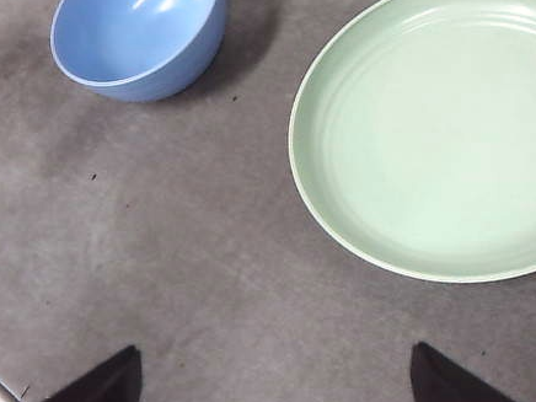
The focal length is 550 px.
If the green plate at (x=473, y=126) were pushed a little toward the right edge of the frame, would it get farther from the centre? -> Yes
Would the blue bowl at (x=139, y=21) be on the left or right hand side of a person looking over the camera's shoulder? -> Left
